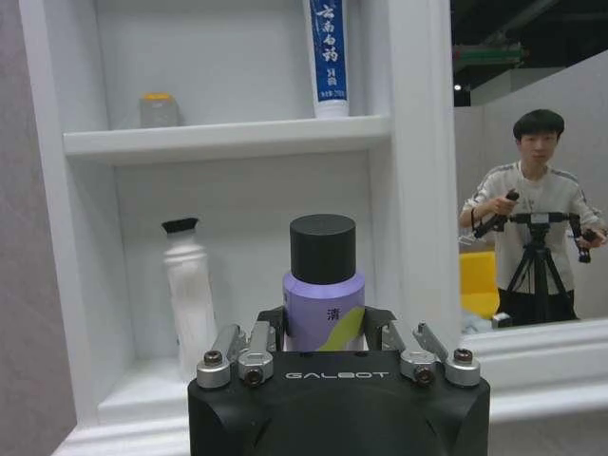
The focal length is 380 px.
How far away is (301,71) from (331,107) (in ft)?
0.23

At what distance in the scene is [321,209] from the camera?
0.40 m

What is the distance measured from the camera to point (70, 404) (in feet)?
1.30

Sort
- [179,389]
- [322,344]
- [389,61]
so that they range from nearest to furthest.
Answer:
1. [322,344]
2. [389,61]
3. [179,389]

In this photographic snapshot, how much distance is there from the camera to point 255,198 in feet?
1.30

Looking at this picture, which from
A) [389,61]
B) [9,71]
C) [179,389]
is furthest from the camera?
[9,71]

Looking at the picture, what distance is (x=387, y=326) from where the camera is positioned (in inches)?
7.22

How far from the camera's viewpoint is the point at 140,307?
0.39m

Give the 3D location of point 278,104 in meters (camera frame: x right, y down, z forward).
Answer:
(-0.029, -0.135, 0.387)

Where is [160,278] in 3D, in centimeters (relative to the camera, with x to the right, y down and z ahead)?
(-15.5, 4.7, 39.3)

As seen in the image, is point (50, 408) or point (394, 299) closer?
point (394, 299)

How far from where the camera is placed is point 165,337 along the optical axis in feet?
1.30

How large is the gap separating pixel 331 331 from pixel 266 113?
0.27m

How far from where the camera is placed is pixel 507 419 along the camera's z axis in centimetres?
31.1

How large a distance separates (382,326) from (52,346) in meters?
0.38

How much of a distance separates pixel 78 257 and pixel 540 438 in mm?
538

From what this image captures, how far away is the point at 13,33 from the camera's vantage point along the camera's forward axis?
364 mm

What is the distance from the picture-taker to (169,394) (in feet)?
1.04

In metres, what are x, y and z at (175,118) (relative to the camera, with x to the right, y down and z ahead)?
(-0.124, -0.109, 0.349)

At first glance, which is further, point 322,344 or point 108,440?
point 108,440

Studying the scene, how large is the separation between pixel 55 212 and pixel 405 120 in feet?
0.93

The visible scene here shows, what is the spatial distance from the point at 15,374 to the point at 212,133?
13.46 inches

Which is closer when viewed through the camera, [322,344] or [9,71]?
[322,344]
